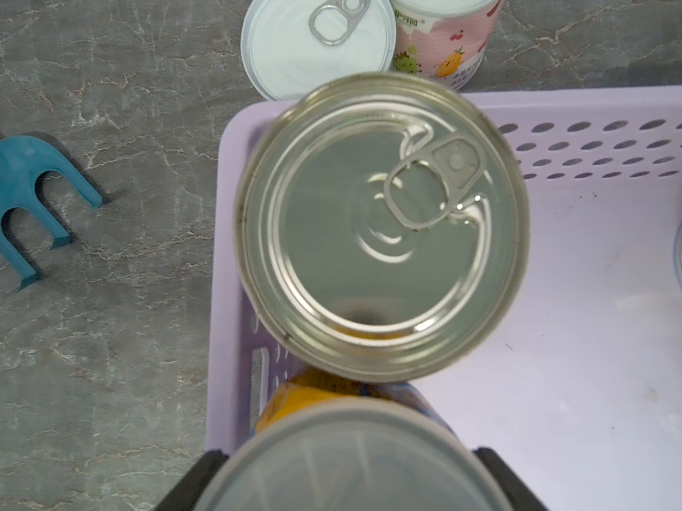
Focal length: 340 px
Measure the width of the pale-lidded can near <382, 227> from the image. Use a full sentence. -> The width of the pale-lidded can near <382, 227> is 8.1 cm.
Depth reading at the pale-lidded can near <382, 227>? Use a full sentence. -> The camera sees the pale-lidded can near <382, 227> at a depth of 9.6 cm.
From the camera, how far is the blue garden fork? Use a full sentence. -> The blue garden fork sits 22.4 cm from the camera.
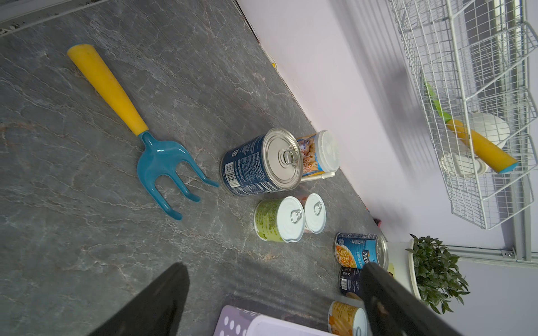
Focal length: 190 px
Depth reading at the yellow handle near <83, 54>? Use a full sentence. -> The camera sees the yellow handle near <83, 54> at a depth of 20.2 cm.
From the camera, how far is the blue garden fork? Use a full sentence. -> The blue garden fork sits 25.2 cm from the camera.
